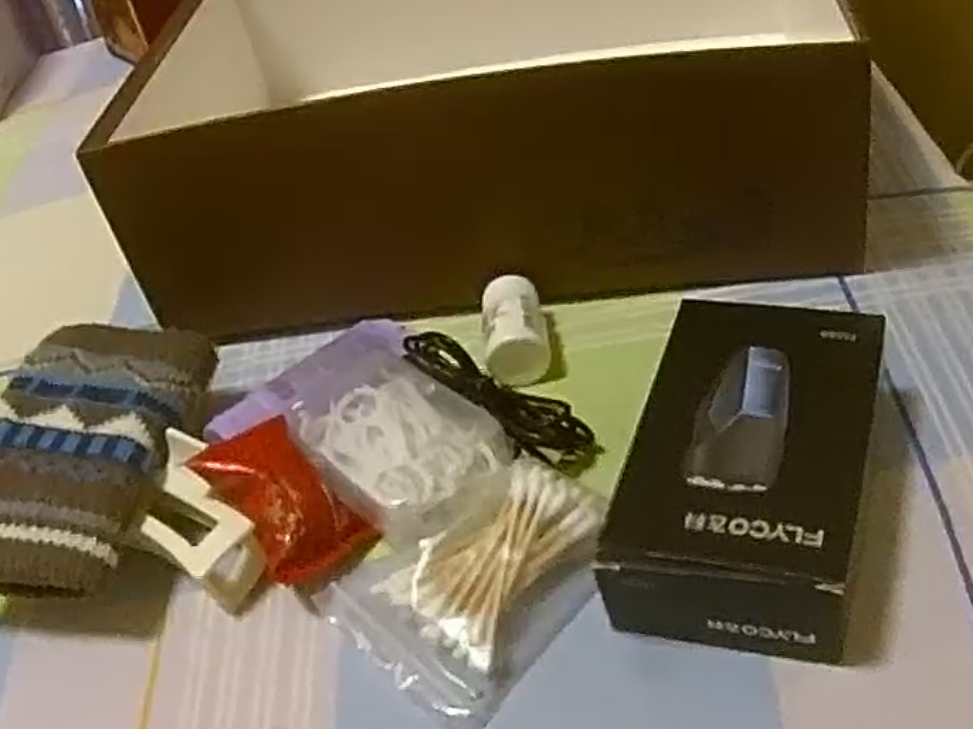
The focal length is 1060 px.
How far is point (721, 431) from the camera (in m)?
0.345
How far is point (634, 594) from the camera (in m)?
0.332
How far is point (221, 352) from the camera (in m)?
0.508
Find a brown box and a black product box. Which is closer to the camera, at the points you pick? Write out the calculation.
Brown box: pixel (614, 84), depth ≈ 38.8 cm
Black product box: pixel (741, 488), depth ≈ 32.8 cm
Compare the depths: 32.8 < 38.8
Answer: black product box
